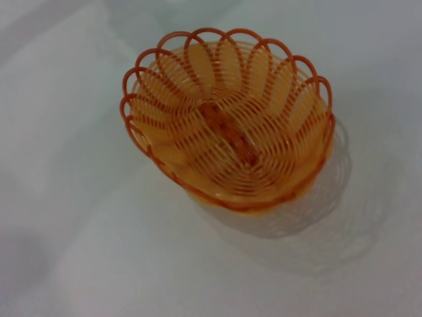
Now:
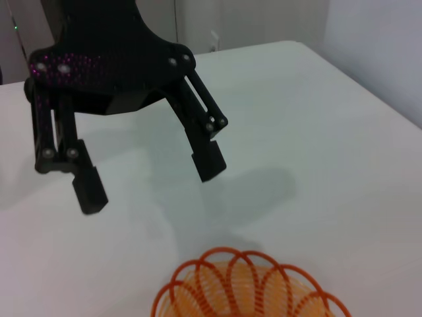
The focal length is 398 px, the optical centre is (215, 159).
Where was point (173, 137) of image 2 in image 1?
out of view
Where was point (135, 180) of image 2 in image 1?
[96, 27]
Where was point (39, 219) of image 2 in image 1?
[20, 76]
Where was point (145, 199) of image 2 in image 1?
[109, 39]
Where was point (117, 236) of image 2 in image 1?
[91, 70]
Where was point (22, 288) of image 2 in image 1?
[22, 124]
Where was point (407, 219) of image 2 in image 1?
out of view
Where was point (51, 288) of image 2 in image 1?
[46, 118]
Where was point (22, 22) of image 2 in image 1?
out of view
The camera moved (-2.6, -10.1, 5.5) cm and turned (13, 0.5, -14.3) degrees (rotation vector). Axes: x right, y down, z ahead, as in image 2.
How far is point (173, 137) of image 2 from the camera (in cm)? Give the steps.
Same point in image 1: out of view, so can't triangulate
Depth by eye ≈ 51.8 cm
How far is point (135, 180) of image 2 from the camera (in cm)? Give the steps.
Same point in image 1: (96, 27)
Lens distortion: small
With the camera's turn undone = (96, 27) rotated by (-13, -0.5, 14.3) degrees = (122, 97)
Parallax in y = 97 - 180 = -83 px
Pixels from centre = 97 - 159 = -62 px
Depth = (focal length × move down - pixels from centre × move ahead) / parallax = (398 × (-10.1) - (-62) × 5.5) / (-83) = (-4019.8 - (-341)) / (-83) = -3678.8 / (-83) = 44.3 cm
